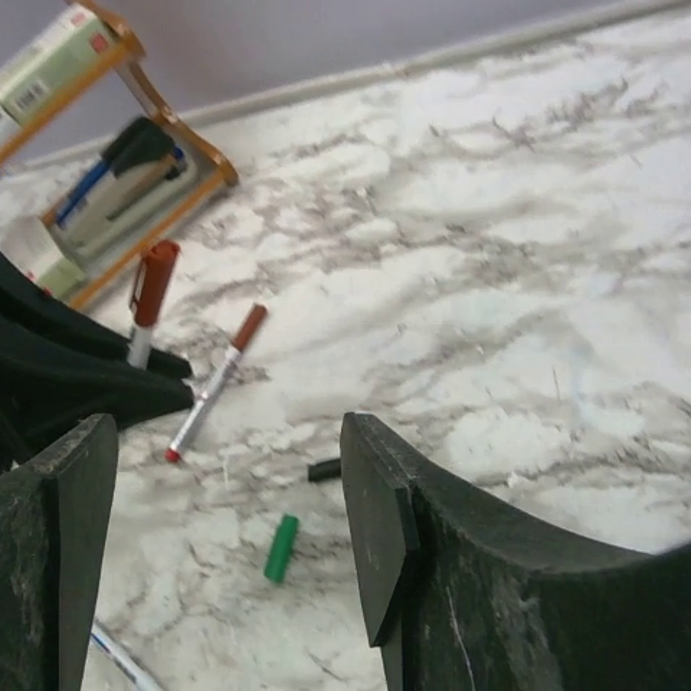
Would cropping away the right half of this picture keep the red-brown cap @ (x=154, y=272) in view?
yes
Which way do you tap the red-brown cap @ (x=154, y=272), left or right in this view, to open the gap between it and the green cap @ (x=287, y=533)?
left
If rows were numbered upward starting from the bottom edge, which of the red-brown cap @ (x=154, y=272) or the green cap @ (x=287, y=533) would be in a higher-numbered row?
the red-brown cap
